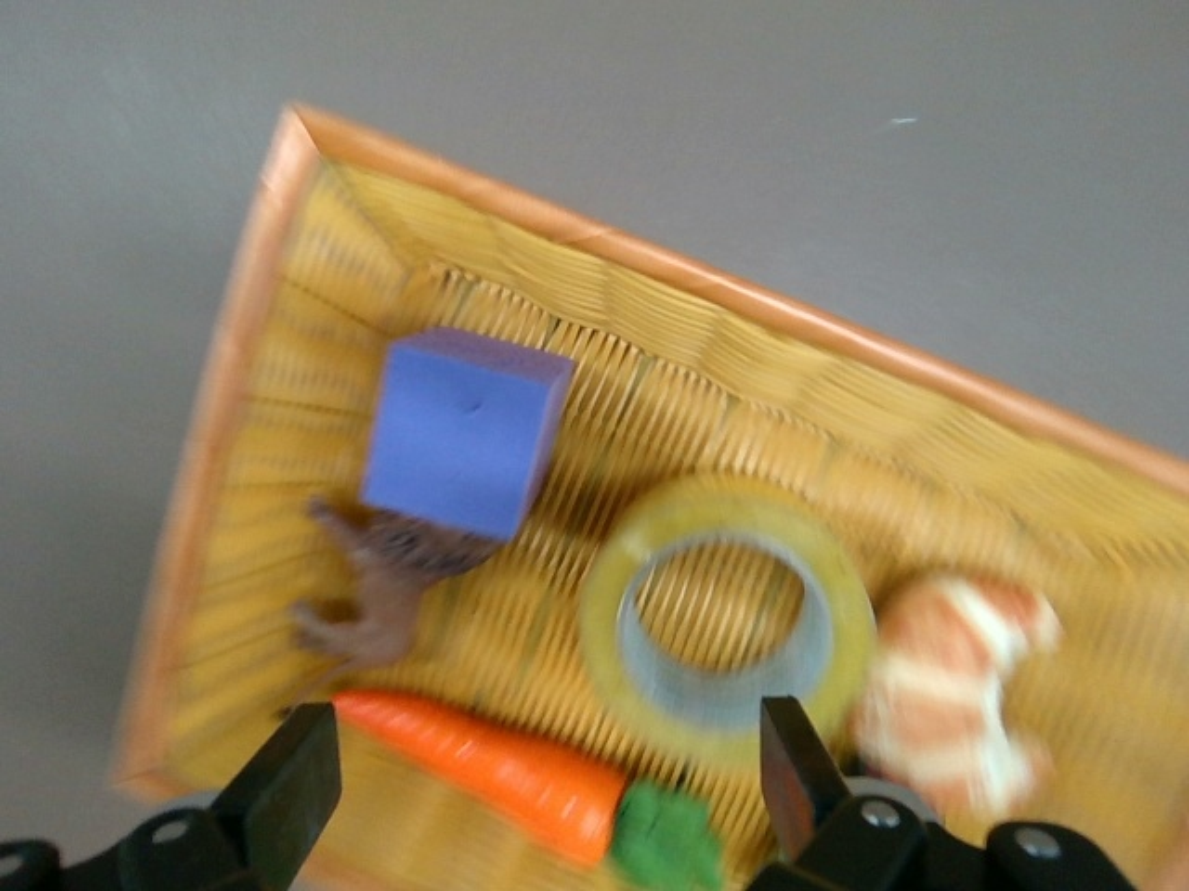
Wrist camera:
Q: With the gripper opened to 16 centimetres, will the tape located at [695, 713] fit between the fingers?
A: Yep
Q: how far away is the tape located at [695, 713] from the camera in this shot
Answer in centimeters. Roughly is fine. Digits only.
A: 29
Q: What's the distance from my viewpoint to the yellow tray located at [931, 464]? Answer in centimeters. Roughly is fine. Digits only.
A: 29
